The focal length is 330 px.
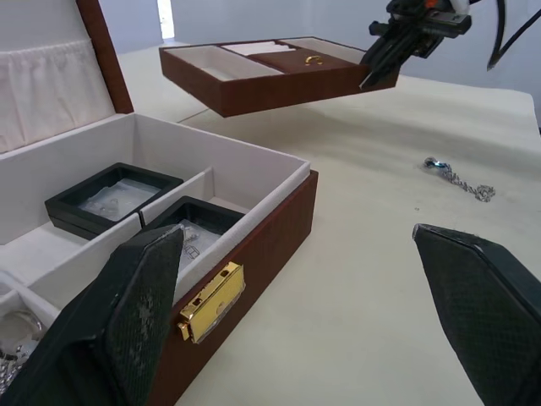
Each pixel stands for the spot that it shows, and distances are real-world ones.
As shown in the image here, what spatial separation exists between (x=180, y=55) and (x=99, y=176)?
0.192 metres

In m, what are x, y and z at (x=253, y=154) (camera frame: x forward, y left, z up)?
(0.226, 0.011, 0.033)

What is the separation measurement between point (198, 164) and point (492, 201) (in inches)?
9.85

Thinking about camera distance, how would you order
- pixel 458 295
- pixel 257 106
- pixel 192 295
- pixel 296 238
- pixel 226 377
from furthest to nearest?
pixel 257 106, pixel 296 238, pixel 226 377, pixel 192 295, pixel 458 295

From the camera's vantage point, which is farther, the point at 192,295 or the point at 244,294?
the point at 244,294

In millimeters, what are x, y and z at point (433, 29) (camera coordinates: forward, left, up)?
(297, -147, 157)

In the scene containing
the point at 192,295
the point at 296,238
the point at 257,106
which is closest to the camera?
the point at 192,295

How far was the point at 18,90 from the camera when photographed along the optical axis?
22.1cm

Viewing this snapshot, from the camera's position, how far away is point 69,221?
220mm

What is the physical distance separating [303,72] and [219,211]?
158 mm

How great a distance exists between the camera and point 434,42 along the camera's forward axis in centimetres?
31.8

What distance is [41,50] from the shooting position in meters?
0.228

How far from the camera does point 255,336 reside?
173 millimetres

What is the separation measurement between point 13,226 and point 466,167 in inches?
15.32

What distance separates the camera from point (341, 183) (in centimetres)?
30.2

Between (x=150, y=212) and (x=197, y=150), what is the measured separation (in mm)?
64

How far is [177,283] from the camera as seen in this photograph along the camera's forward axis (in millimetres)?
126

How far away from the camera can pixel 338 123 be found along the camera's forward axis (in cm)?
42.4

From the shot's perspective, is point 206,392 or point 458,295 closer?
point 458,295

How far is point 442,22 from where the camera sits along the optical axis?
0.288 metres

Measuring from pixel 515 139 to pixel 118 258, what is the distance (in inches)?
18.52

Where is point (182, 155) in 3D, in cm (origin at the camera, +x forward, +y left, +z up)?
(26.2, 6.9, 3.8)

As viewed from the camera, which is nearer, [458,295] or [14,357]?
[458,295]
